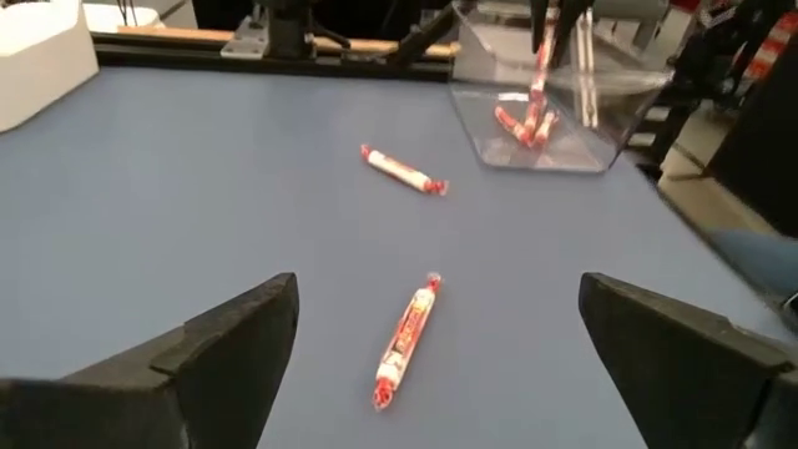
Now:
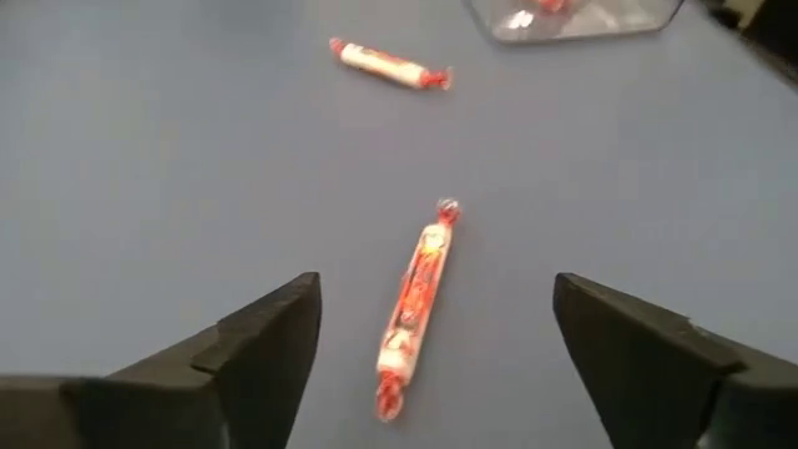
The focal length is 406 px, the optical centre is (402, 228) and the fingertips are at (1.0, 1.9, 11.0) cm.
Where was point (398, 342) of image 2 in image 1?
[392, 360]
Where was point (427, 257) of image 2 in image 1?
[417, 309]
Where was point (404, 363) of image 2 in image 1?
[396, 375]
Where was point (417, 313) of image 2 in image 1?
[406, 344]
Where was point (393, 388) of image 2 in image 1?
[387, 389]
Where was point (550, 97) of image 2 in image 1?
[518, 212]
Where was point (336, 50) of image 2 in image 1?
[364, 154]
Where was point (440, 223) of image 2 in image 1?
[428, 289]
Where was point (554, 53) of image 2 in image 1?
[527, 178]
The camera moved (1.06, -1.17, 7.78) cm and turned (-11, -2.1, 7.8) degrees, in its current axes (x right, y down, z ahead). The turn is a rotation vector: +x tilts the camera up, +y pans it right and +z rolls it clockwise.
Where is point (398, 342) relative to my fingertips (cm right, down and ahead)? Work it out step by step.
In image 1: (392, 360)
Lens distortion: small
With the camera's turn undone = (392, 360) rotated by (11, 2.1, -7.8) degrees = (419, 277)
Shift in y = 277 - 342 = -65 px
Pixels from centre = 277 - 228 = 49 px
Depth = (focal length × move down - pixels from centre × move ahead) / shift = (406 × (-1.17) - 49 × 7.78) / (-65) = (-475.02 - 381.22) / (-65) = -856.24 / (-65) = 13.2 cm
Right of the camera = (x - centre x) × depth / focal length = (398 - 402) × 13.2 / 406 = -0.1 cm
Down from the camera = (y - centre y) × depth / focal length = (342 - 228) × 13.2 / 406 = 3.7 cm
From the fingertips = (right, down, depth) - fingertips = (-0.1, 3.7, 13.2) - (1.0, 1.9, 11.0) = (-1.1, 1.8, 2.2) cm
Would closing now pinch that exact spot? no
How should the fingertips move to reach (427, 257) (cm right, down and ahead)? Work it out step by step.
In image 1: (417, 309)
Lens distortion: small
With the camera's turn undone = (417, 309) rotated by (11, 2.1, -7.8) degrees = (437, 227)
Shift in y = 227 - 257 = -30 px
Pixels from centre = 227 - 228 = -1 px
Depth = (focal length × move down - pixels from centre × move ahead) / shift = (406 × (-1.17) - (-1) × 7.78) / (-30) = (-475.02 - (-7.78)) / (-30) = -467.24 / (-30) = 15.6 cm
Right of the camera = (x - centre x) × depth / focal length = (427 - 402) × 15.6 / 406 = 1.0 cm
Down from the camera = (y - centre y) × depth / focal length = (257 - 228) × 15.6 / 406 = 1.1 cm
From the fingertips = (right, down, depth) - fingertips = (1.0, 1.1, 15.6) - (1.0, 1.9, 11.0) = (0.0, -0.8, 4.6) cm
Would closing now pinch that exact spot? no
